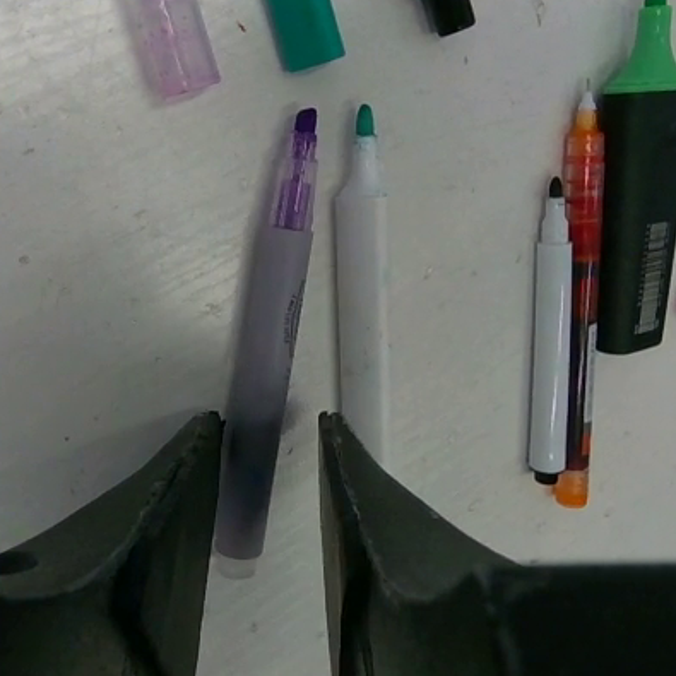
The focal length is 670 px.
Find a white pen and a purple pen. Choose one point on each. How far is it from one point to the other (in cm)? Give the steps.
White pen: pixel (361, 202), depth ≈ 15.0 cm
Purple pen: pixel (281, 254), depth ≈ 14.4 cm
Gap across the image ≈ 2.1 cm
Depth gap = 15.0 - 14.4 = 0.6 cm
Total distance = sqrt(gap across the image^2 + depth gap^2) = sqrt(2.1^2 + 0.6^2) = 2.2 cm
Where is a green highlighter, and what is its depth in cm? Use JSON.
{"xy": [651, 96], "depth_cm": 17.1}
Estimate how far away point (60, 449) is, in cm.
13.9
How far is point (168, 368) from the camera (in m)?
0.145
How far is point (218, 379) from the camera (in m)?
0.151
